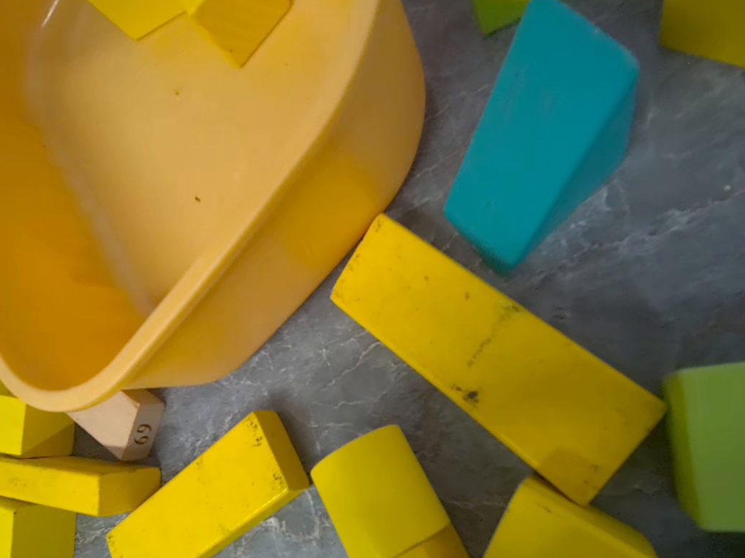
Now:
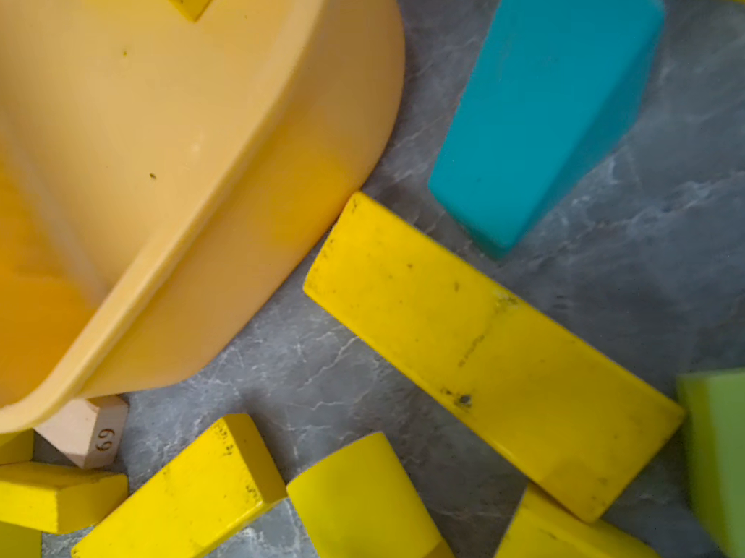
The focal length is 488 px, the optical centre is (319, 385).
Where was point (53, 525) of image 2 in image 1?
[94, 508]
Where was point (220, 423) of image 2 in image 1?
[250, 418]
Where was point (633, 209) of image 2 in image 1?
[624, 233]
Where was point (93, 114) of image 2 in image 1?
[146, 145]
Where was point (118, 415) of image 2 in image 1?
[156, 412]
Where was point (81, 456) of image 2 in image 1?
[120, 448]
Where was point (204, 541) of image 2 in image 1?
[231, 525]
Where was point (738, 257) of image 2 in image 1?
[715, 275]
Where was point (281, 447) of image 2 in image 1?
[305, 442]
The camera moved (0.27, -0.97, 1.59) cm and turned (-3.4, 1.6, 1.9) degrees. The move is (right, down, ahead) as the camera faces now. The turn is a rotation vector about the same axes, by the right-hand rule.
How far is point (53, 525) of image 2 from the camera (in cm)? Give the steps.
Match in image 1: (94, 508)
Lens distortion: small, but non-square pixels can throw off triangulation
Estimated depth ~ 16.6 cm
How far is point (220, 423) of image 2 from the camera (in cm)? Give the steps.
Match in image 1: (250, 418)
Lens distortion: small
Corrected for the turn = (250, 418) rotated by (3.4, -1.6, -1.9) degrees = (237, 392)
Shift in y = 392 - 423 = -31 px
Pixels from centre = 392 - 385 = 7 px
Depth = (focal length * move down - pixels from centre * move ahead) / shift = (488 * (-0.97) - 7 * 1.59) / (-31) = (-473.36 - 11.13) / (-31) = -484.49 / (-31) = 15.6 cm
